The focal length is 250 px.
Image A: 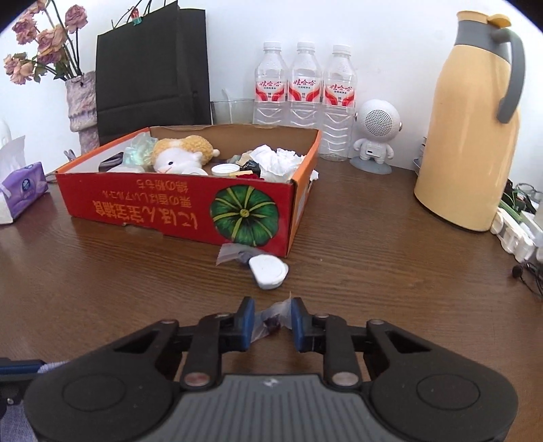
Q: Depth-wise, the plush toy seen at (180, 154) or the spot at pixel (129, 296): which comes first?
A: the spot at pixel (129, 296)
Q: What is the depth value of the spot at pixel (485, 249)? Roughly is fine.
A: 23 centimetres
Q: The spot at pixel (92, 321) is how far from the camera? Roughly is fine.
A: 15 centimetres
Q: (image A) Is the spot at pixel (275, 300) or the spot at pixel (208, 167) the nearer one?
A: the spot at pixel (275, 300)
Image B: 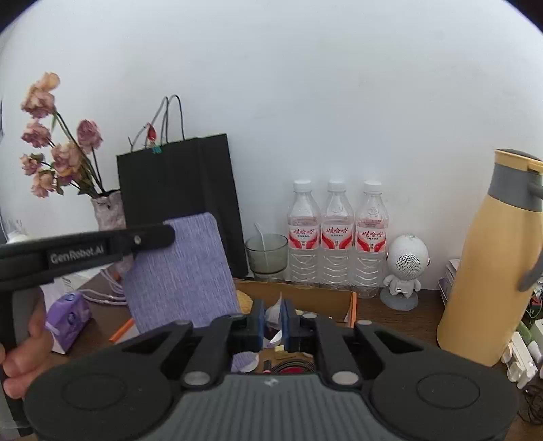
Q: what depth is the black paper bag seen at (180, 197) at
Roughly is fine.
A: 43 centimetres
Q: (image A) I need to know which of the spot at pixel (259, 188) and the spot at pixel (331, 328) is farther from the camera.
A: the spot at pixel (259, 188)
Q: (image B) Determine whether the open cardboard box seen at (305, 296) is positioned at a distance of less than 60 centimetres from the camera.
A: yes
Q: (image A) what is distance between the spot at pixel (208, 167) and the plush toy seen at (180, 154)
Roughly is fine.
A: 7 centimetres
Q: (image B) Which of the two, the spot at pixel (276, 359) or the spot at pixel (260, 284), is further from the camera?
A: the spot at pixel (260, 284)
